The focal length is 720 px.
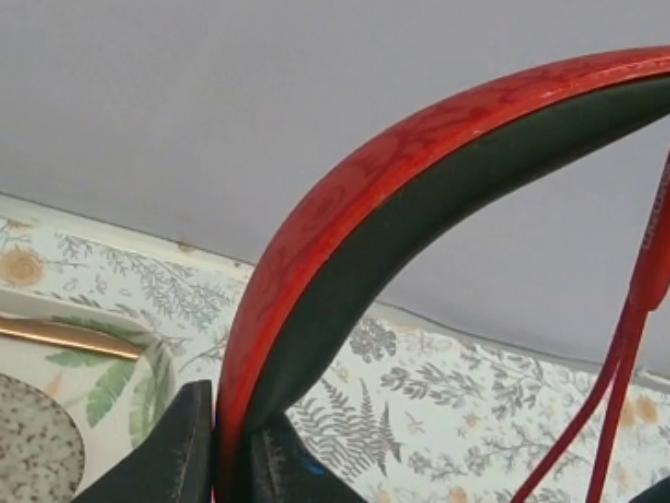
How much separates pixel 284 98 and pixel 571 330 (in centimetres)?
39.5

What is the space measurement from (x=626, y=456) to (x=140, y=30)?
23.13 inches

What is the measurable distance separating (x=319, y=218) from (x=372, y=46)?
0.981 feet

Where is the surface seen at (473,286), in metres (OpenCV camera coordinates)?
(0.114, 0.030, 0.623)

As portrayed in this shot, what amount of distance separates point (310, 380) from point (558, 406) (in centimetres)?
61.2

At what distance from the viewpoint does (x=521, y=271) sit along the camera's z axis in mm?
602

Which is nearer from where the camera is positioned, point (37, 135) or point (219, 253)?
point (37, 135)

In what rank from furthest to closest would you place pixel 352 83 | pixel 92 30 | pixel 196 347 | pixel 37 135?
pixel 196 347
pixel 37 135
pixel 352 83
pixel 92 30

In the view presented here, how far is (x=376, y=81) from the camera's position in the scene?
1.382ft

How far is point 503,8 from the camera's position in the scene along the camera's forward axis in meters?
0.38

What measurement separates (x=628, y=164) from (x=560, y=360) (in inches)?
10.94

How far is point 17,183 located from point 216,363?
0.626 feet

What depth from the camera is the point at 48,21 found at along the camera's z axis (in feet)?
1.23

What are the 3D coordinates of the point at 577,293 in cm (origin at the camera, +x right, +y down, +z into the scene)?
(20.0, 3.7, 63.4)

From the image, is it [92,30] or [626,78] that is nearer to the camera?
[626,78]

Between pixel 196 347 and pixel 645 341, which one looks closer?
pixel 196 347

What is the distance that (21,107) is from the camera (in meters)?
0.43

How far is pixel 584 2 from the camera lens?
1.247ft

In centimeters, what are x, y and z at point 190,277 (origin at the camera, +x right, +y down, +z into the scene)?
(-10.9, 1.9, 53.5)

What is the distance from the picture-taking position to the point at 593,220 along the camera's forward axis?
0.54m

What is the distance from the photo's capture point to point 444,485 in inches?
22.80

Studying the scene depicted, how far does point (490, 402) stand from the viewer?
2.113ft

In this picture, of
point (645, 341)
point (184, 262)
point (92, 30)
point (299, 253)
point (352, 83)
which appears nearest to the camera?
point (299, 253)
